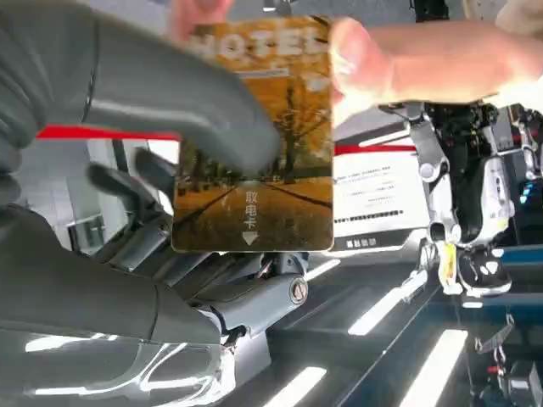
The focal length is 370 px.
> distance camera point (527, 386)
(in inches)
61in
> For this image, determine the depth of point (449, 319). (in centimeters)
365cm
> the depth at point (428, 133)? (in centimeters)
146cm
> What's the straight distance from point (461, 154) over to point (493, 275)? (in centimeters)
55cm
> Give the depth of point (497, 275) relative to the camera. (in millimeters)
1580mm
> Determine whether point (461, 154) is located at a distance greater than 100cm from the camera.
yes
